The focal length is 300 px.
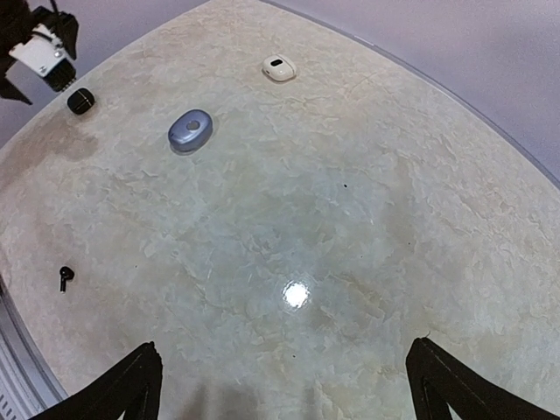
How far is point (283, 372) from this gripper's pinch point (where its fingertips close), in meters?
0.203

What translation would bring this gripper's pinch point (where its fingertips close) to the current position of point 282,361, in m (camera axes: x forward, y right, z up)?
(0.177, 0.000, -0.099)

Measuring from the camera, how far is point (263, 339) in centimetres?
27.9

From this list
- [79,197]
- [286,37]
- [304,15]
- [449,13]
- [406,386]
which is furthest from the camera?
[304,15]

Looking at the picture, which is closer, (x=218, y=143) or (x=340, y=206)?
(x=340, y=206)

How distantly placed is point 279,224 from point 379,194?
12.9cm

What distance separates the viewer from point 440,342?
0.277 metres

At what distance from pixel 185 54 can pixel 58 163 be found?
28.6cm

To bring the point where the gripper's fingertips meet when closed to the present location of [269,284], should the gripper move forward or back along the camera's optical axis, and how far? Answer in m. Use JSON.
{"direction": "forward", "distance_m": 0.210}

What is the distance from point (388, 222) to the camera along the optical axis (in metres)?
0.338

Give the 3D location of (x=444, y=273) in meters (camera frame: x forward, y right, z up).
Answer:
(0.312, 0.194, -0.077)

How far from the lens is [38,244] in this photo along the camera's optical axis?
0.307 m

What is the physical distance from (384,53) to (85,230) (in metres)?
0.579

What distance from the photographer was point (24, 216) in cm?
32.3

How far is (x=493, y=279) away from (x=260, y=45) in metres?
0.520

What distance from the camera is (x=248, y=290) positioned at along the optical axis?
0.301 m

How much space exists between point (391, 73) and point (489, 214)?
0.285 metres

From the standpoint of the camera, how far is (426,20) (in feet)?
1.320

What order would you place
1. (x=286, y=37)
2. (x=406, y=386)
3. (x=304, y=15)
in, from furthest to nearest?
1. (x=304, y=15)
2. (x=286, y=37)
3. (x=406, y=386)

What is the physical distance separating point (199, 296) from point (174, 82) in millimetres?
336

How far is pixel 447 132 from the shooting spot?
1.337ft

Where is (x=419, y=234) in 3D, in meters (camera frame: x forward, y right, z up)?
(0.333, 0.167, -0.030)

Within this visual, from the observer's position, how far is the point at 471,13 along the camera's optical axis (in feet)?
1.103

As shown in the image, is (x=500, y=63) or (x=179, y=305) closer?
(x=179, y=305)

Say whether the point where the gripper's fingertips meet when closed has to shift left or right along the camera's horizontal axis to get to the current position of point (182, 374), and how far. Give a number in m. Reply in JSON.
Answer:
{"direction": "left", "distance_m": 0.101}

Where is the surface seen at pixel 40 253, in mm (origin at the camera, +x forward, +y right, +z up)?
(302, -317, -59)

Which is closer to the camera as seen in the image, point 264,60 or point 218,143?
point 218,143
